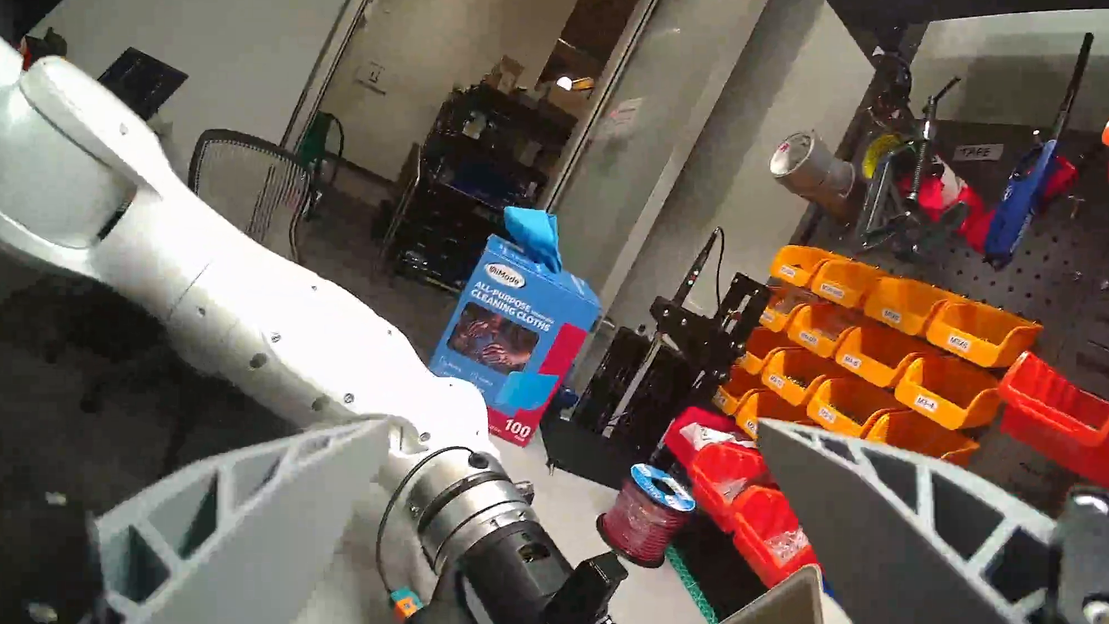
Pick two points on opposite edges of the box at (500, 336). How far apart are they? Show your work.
Real size ~ 17.7 cm
Edge pixels: (454, 312), (567, 372)
Size in pixels = sqrt((567 - 454)**2 + (372 - 312)**2) = 128 px
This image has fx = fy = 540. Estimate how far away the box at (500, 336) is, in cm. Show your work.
Distance from the camera = focal length * real size / size in pixels = 540 * 17.7 / 128 = 74.7 cm
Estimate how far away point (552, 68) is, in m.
4.604
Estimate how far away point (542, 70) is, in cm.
467.2
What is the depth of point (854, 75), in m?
1.145
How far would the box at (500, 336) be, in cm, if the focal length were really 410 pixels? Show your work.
Distance from the camera = focal length * real size / size in pixels = 410 * 17.7 / 128 = 56.7 cm
